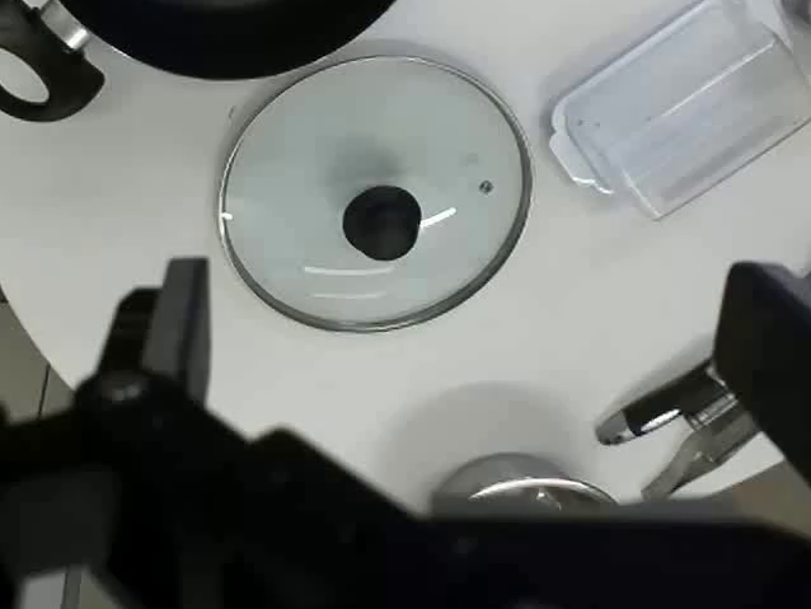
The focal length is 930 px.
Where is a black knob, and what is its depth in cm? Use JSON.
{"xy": [383, 210], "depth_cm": 69.3}
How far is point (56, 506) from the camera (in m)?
0.111
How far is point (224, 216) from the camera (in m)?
0.726
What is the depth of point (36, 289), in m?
0.749
